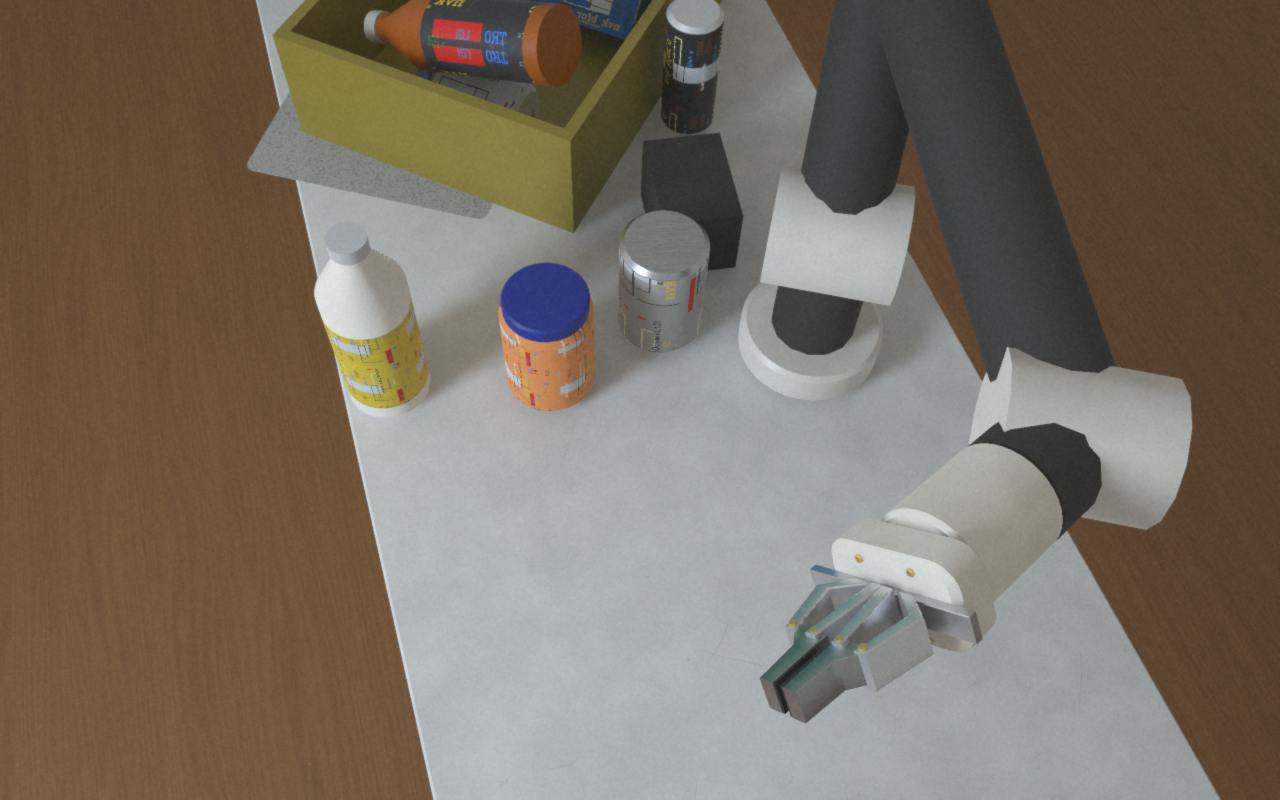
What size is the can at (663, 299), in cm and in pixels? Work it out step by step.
Physical size ≈ 12.3 cm
Endpoints: (662, 351), (665, 210)
Size in the image = √((665 - 662)² + (351 - 210)²) = 141 px
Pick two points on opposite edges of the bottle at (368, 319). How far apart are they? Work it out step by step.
Physical size ≈ 6.7 cm
Endpoints: (327, 333), (412, 305)
Size in the image = √((412 - 327)² + (333 - 305)²) = 89 px
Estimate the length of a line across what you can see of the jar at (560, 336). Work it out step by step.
Physical size ≈ 7.1 cm
Endpoints: (502, 338), (593, 335)
Size in the image = √((593 - 502)² + (338 - 335)²) = 91 px
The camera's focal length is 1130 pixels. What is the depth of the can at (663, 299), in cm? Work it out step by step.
Depth = focal length × physical size / size in the image = 1130 × 12.3 / 141 = 98.6 cm
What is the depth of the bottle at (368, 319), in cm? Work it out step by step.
Depth = focal length × physical size / size in the image = 1130 × 6.7 / 89 = 85.1 cm
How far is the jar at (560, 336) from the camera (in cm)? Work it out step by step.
Depth = focal length × physical size / size in the image = 1130 × 7.1 / 91 = 88.2 cm
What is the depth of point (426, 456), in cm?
93.5
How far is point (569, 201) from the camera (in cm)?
102.8
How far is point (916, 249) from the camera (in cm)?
205.6
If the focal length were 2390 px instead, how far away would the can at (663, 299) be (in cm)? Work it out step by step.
Depth = focal length × physical size / size in the image = 2390 × 12.3 / 141 = 208.5 cm
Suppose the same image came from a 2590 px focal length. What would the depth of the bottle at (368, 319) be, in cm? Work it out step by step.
Depth = focal length × physical size / size in the image = 2590 × 6.7 / 89 = 195.0 cm
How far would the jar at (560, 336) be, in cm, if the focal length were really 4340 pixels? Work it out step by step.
Depth = focal length × physical size / size in the image = 4340 × 7.1 / 91 = 338.6 cm
